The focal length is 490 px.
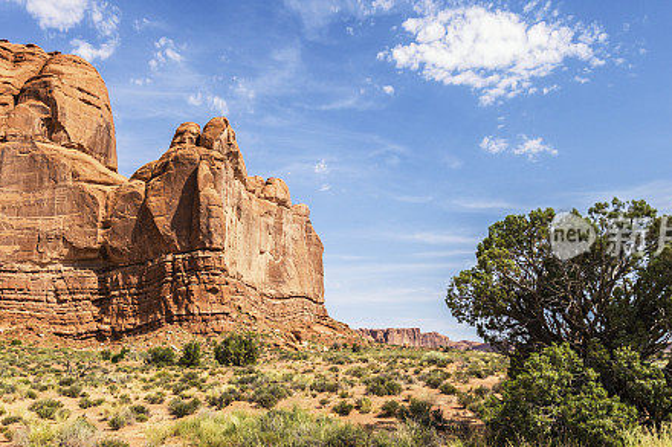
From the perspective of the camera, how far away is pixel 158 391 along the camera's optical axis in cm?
1973

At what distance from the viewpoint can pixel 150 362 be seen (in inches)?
1230

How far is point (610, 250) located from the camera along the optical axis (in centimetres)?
1278

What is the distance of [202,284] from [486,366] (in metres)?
25.7

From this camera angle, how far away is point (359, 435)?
11.7 metres

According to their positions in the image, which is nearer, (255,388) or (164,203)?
(255,388)

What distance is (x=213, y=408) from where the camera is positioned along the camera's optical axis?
16.4m

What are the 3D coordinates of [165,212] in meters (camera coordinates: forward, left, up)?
(45.35, 16.61, 0.95)

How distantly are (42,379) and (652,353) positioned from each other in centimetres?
2467

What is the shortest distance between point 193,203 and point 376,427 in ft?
118

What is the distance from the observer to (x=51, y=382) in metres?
21.4

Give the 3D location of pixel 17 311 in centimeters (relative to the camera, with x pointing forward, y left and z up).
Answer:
(4149, 2943, -820)

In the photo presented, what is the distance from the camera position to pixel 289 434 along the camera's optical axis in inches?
450

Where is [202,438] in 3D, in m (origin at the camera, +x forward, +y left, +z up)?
(11.57, 3.35, -5.32)

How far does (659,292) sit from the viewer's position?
1228 cm

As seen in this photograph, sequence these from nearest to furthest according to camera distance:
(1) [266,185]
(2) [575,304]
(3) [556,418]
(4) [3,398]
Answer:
1. (3) [556,418]
2. (2) [575,304]
3. (4) [3,398]
4. (1) [266,185]

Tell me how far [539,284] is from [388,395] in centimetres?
806

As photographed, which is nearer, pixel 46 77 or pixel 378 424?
pixel 378 424

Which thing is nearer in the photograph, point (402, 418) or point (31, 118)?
point (402, 418)

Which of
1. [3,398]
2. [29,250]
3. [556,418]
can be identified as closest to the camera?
[556,418]

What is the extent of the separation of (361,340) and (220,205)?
27.3 meters

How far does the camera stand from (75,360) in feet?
99.2

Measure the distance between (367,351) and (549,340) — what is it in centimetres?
2825
